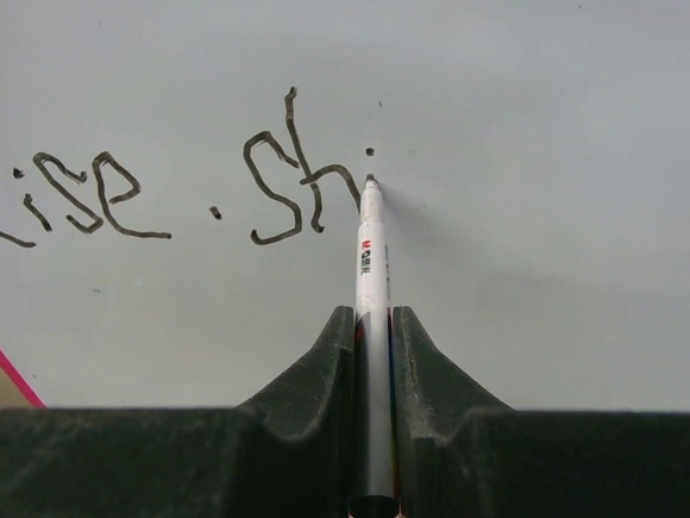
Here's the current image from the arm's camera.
Input: Estimate the true distance between pixel (x=687, y=318) and pixel (x=54, y=29). I need it in inches.
Output: 10.8 inches
Input: Estimate the true distance between pixel (x=295, y=329) and pixel (x=522, y=108). I need it in inches.
Output: 5.3 inches
Input: Estimate the true distance between pixel (x=127, y=247) and pixel (x=459, y=148). I need it in inches.
Output: 5.5 inches
Input: Camera distance of pixel (x=687, y=318), in inches?
Output: 8.9 inches
